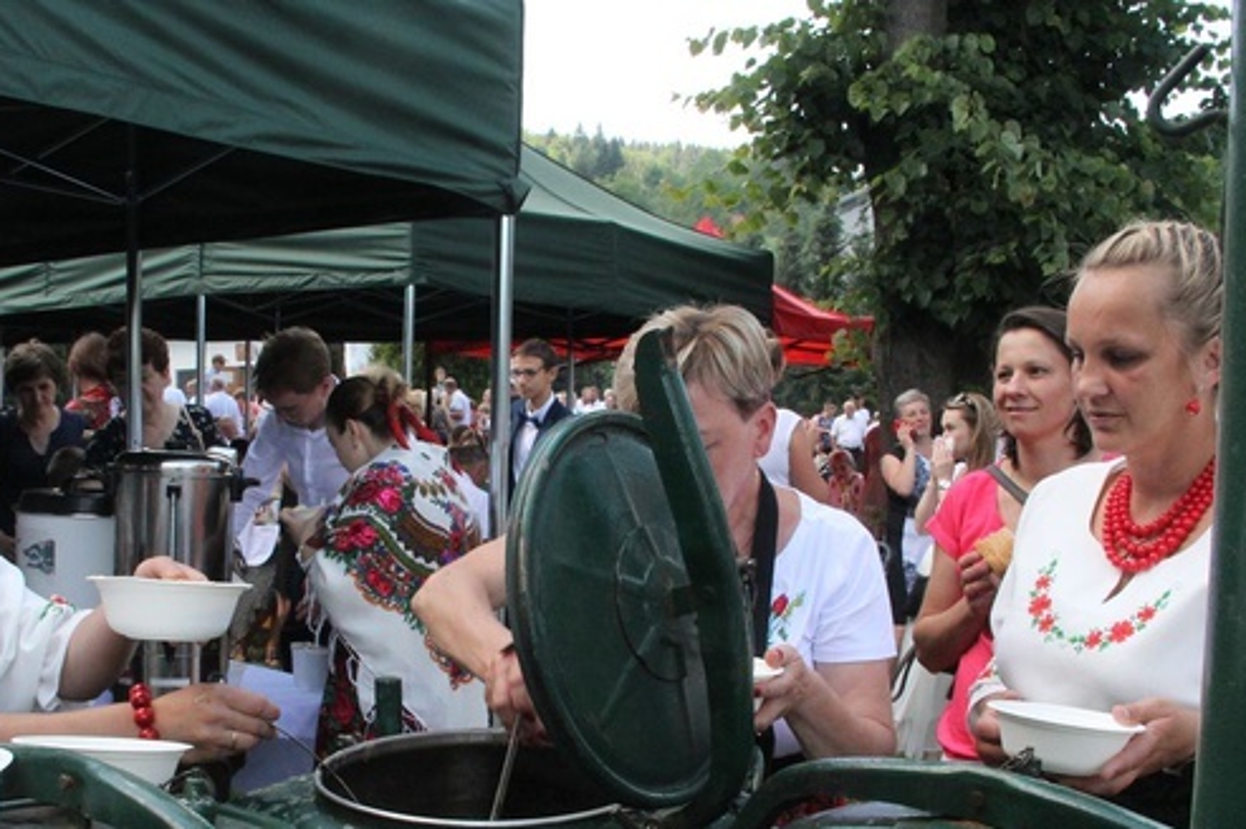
**Question:** Camera distance of the open pot lid located at (635,602)?
[A] 3.2 feet
[B] 5.8 feet
**Answer:** [B] 5.8 feet

